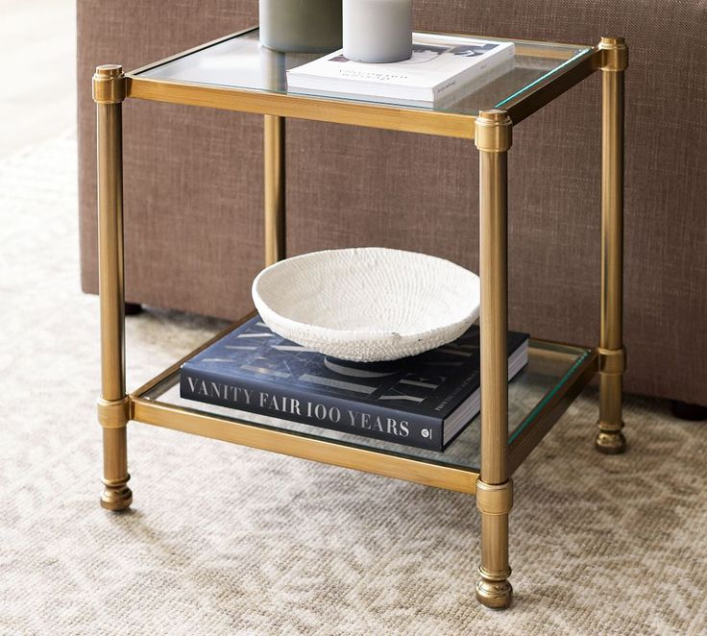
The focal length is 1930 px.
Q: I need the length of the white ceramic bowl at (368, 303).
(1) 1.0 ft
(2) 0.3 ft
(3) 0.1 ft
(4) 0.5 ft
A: (1) 1.0 ft
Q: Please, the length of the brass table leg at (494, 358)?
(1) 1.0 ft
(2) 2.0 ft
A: (2) 2.0 ft
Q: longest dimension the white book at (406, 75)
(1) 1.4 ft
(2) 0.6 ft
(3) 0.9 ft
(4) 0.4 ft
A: (3) 0.9 ft
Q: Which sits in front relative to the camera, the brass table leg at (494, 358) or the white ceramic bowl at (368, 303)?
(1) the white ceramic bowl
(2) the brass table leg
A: (2) the brass table leg
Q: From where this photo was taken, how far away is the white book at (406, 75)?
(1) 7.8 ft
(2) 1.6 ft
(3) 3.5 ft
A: (1) 7.8 ft
